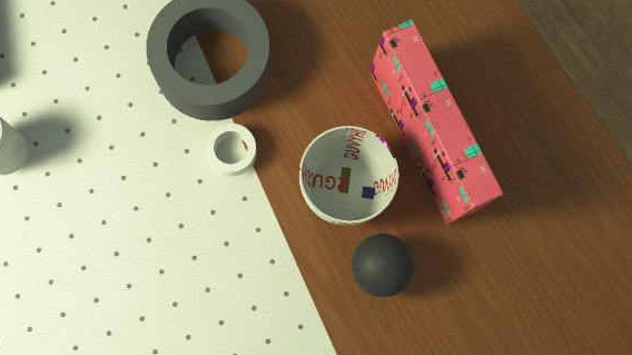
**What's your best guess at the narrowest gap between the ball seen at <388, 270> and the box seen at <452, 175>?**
1.9 inches

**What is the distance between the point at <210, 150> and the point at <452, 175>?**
8.7 inches

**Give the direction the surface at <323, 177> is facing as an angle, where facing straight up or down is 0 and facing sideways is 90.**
0°

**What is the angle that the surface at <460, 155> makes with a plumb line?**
90°

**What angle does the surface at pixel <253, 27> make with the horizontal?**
1°

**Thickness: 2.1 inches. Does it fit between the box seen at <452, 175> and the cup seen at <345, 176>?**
no

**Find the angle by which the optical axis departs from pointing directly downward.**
13°

